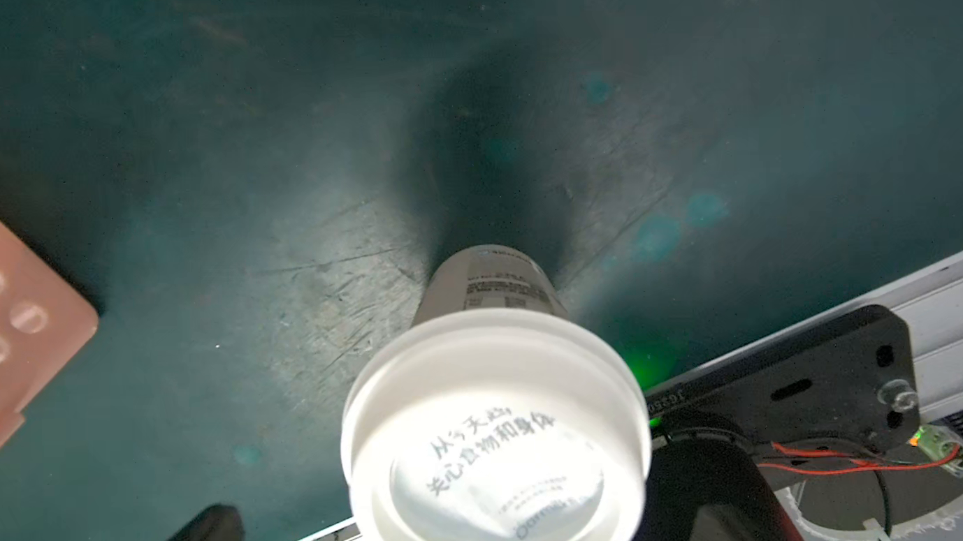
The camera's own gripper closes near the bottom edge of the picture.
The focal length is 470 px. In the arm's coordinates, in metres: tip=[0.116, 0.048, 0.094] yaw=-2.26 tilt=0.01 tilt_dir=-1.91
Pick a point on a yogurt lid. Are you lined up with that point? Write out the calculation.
Yogurt lid: at (493, 469)
Going straight down, the gripper lands at: (460, 307)
Offset right in the image ≈ 0.006 m
Offset up in the image ≈ 0.011 m, ignoring height (the point only appears below the landing spot because of the viewpoint)
Image right, in the arm's axes = (cos(yaw), sin(yaw)) = (cos(-2.26), sin(-2.26)) = (-0.636, -0.772)
Image up, in the arm's axes = (-sin(yaw), cos(yaw)) = (0.772, -0.636)
Move = offset right × image right + offset up × image up = 0.006 × (-0.636, -0.772) + 0.011 × (0.772, -0.636) = (0.005, -0.012) m
New position = tip + move = (0.116, 0.048) + (0.005, -0.012) = (0.121, 0.036) m
Distance to move = √(0.005² + (-0.012)²) = 0.013 m
Lined up (within 0.02 m)? 0.013 < 0.02, so yes
